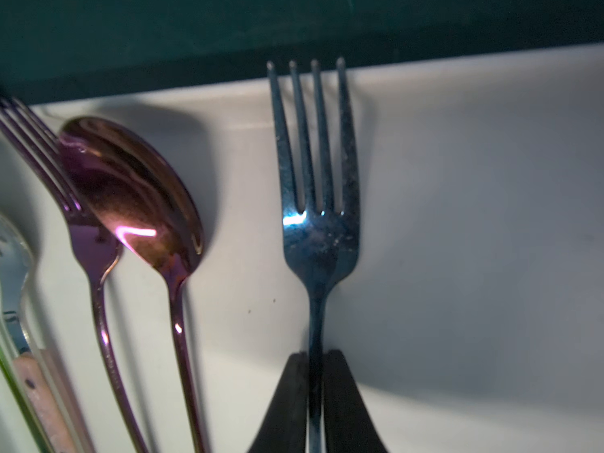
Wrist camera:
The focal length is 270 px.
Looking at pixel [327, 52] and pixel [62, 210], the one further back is pixel [62, 210].
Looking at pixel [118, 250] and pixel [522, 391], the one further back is pixel [118, 250].
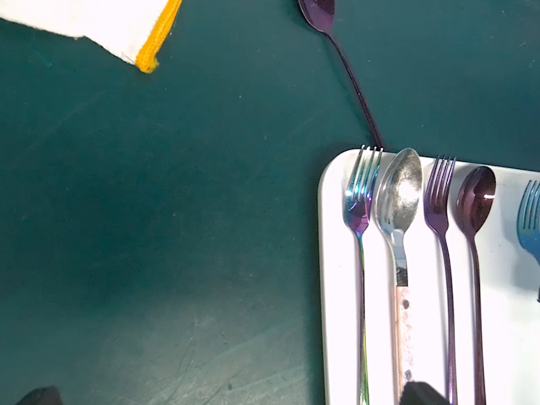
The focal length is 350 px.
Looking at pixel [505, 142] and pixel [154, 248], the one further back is pixel [505, 142].
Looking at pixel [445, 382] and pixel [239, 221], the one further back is pixel [445, 382].
